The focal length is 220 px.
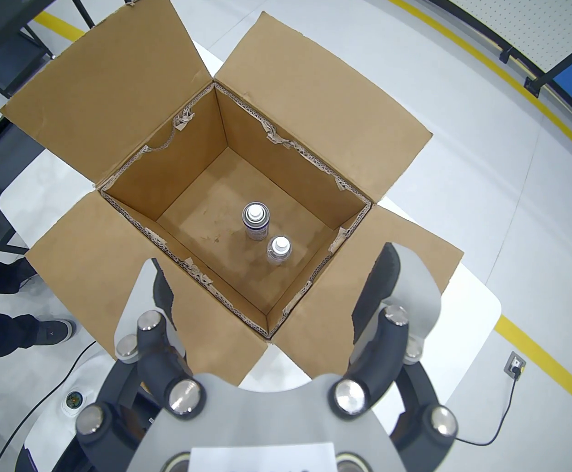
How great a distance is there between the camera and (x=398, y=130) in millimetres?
306

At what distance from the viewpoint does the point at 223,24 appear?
128.1 cm

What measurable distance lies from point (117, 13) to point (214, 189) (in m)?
0.287

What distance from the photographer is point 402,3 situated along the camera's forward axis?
154.8 cm

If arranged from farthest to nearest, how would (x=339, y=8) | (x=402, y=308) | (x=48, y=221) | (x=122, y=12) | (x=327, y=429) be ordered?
(x=339, y=8) → (x=48, y=221) → (x=122, y=12) → (x=402, y=308) → (x=327, y=429)

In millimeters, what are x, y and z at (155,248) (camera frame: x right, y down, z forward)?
(-165, 18, 270)

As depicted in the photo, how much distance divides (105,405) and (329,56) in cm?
41.3

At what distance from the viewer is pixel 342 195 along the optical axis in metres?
0.336

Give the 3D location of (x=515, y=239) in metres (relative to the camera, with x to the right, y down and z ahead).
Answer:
(1.324, 0.025, 1.240)

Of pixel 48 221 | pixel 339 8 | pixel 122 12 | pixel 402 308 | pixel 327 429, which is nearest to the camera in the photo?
pixel 327 429

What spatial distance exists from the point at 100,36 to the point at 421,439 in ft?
1.333

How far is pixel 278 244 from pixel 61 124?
11.85 inches

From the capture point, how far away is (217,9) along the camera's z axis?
1.302 m

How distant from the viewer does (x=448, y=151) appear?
131.3 centimetres

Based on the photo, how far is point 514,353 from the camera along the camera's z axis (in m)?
1.069

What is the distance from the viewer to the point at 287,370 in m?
0.409

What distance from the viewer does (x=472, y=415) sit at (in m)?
0.963

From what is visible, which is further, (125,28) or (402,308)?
(125,28)

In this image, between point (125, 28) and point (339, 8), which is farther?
point (339, 8)

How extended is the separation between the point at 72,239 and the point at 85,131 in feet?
0.440

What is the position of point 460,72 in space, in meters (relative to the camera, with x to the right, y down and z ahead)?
(1.246, -1.164, 1.491)

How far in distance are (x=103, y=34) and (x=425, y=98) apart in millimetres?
1729

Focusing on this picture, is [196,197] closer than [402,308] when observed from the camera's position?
No
